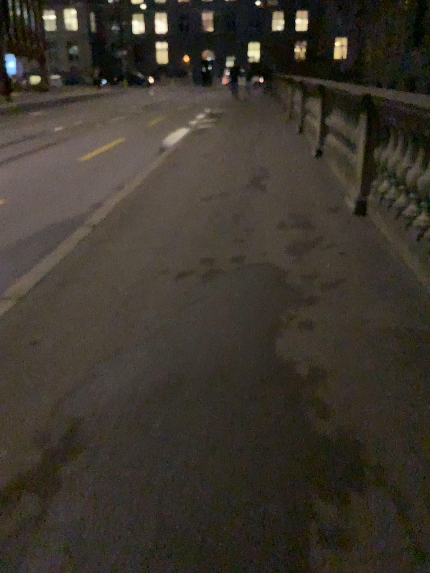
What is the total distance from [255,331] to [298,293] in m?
0.55

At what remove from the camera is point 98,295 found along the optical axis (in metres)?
3.14

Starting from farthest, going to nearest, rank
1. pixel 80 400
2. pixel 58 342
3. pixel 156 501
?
1. pixel 58 342
2. pixel 80 400
3. pixel 156 501

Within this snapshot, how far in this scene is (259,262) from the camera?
3574 millimetres

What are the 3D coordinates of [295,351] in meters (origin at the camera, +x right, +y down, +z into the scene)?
(0.41, 0.36, 2.40)

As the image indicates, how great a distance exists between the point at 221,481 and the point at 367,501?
1.57 ft

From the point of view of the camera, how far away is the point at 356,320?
2.66 meters

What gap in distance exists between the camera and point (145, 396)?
2.12m

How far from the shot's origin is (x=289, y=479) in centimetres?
164

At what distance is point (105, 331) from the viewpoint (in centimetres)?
268

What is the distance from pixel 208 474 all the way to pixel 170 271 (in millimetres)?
1981

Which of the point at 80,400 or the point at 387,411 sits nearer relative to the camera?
the point at 387,411

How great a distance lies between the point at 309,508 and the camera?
5.02 ft

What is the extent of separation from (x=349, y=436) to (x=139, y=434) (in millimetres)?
813

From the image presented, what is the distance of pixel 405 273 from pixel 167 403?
194cm

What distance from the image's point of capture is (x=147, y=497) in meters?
1.60

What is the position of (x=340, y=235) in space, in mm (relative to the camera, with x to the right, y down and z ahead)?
(1060, -379, 4023)

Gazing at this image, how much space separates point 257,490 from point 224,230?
2.96m

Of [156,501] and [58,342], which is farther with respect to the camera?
[58,342]

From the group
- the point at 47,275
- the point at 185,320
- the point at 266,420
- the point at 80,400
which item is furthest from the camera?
the point at 47,275

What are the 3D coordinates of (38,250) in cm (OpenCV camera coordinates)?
(-156, -26, 426)

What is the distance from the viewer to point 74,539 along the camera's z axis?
4.80 feet
